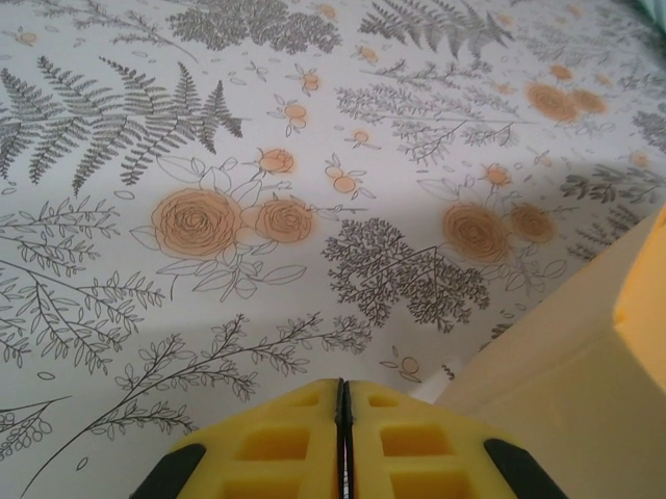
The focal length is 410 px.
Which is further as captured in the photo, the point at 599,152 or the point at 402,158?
the point at 599,152

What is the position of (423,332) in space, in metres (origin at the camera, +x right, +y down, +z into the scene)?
(0.040, 0.038, 0.185)

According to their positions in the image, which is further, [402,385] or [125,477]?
[402,385]

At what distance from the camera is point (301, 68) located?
27.2cm

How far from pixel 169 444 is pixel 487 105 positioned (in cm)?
29.1

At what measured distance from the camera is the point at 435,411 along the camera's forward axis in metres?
0.073

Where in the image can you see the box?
(583,363)

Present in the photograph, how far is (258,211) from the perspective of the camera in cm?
20.1

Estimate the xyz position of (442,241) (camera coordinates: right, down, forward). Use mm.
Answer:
(57, -5, 217)

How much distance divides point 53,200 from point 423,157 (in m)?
0.197

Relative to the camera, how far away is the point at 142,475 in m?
0.133

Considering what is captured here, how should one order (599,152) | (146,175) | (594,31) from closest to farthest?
(146,175)
(599,152)
(594,31)

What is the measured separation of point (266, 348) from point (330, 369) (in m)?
0.027

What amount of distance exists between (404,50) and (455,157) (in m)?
0.115

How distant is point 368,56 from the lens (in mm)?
298

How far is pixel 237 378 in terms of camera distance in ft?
0.513

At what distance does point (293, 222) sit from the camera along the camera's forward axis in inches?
7.96

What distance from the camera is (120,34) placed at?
0.817 feet
